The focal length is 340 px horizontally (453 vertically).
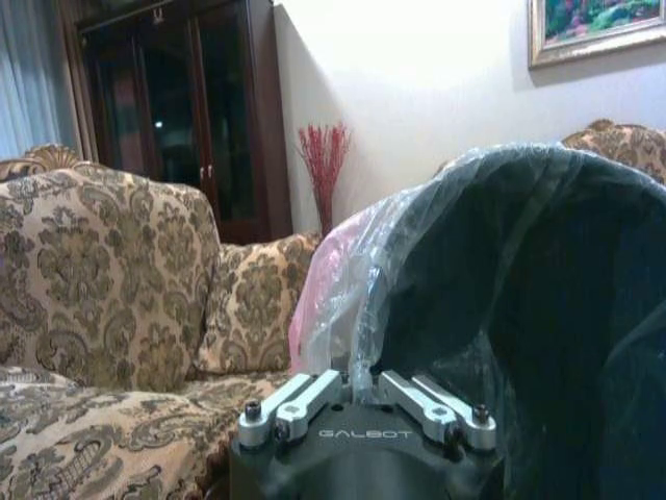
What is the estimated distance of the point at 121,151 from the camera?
2.732 m

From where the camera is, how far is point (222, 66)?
2.363 meters

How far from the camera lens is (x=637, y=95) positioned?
204.3cm

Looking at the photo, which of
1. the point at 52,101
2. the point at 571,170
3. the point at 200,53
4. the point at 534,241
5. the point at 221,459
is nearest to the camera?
the point at 571,170

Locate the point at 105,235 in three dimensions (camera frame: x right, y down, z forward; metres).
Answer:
(-0.648, -0.034, 0.944)

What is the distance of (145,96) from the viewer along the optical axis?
2573 millimetres

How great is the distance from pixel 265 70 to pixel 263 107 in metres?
0.218

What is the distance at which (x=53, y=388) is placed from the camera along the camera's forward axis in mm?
582

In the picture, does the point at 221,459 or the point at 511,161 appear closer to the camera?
the point at 511,161

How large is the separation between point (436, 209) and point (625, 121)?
2.608 metres

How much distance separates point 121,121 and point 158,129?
0.392m

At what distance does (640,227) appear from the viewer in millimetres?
212

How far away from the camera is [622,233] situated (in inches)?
8.69

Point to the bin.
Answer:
[500,313]

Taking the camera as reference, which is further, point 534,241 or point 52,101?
point 52,101

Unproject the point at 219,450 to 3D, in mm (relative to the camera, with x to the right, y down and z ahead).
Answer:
(-146, 185, 418)

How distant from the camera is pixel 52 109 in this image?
103.28 inches

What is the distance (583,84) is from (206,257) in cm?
234.9
